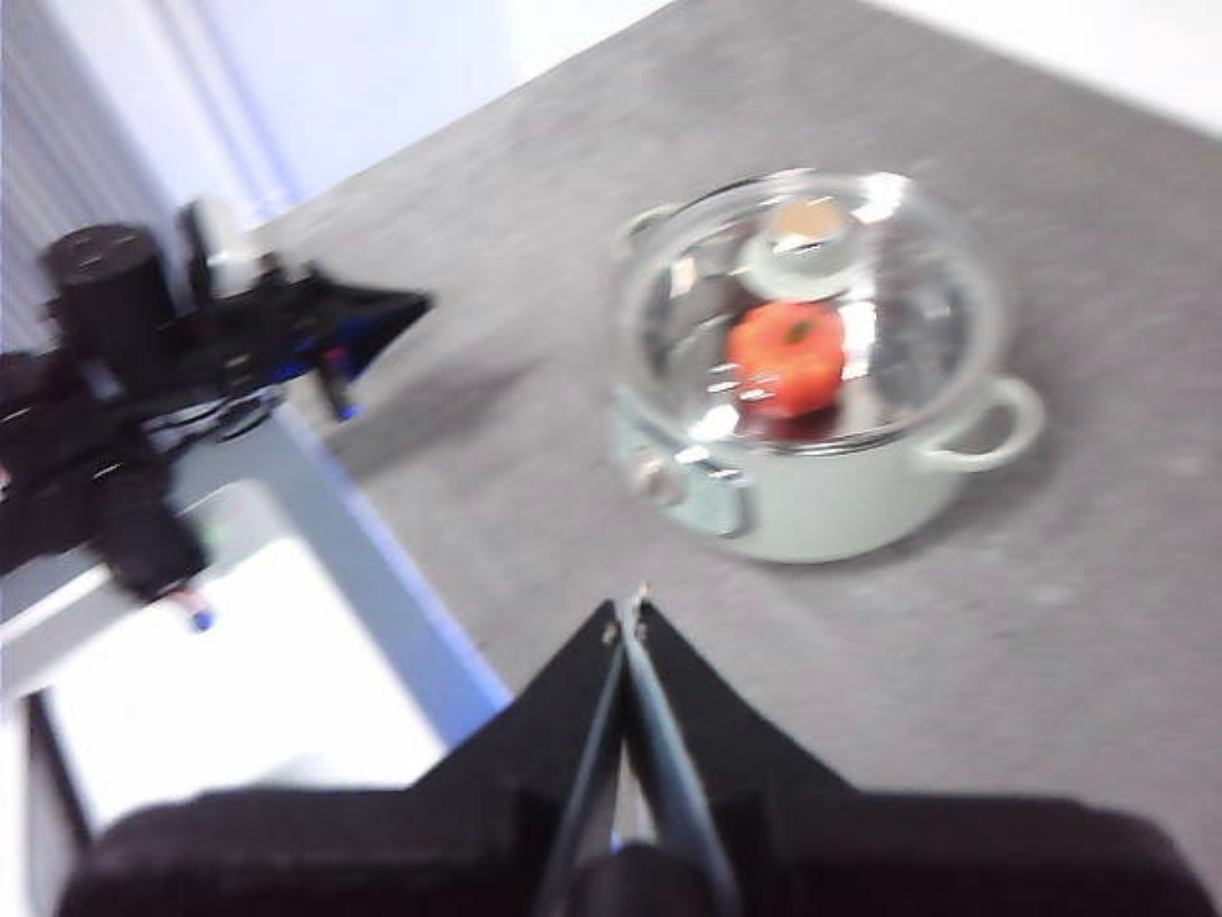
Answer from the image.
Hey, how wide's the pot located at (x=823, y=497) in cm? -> 24.7 centimeters
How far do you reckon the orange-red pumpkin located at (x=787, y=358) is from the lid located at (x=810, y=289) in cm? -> 6.5 centimeters
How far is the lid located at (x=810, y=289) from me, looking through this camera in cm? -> 49.5 centimeters
